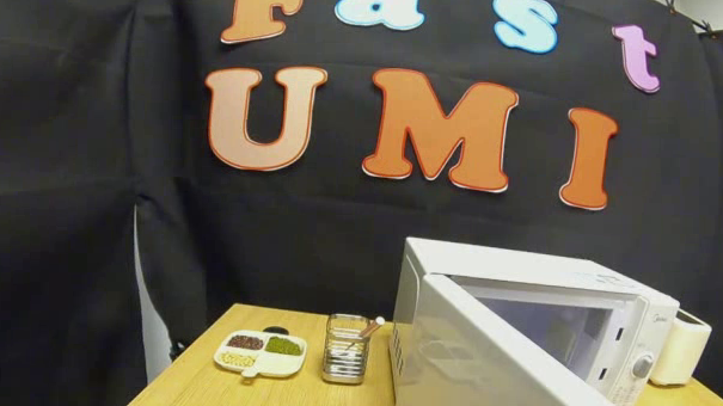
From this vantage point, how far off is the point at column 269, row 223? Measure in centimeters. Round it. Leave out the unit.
99
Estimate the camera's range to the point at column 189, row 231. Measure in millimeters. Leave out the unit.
1078
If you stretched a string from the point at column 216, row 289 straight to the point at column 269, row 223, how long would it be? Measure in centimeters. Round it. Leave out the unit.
32
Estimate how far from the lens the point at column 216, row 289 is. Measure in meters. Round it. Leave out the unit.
1.09
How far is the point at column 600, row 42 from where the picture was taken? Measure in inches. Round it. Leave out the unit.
36
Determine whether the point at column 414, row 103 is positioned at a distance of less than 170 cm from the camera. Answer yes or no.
yes
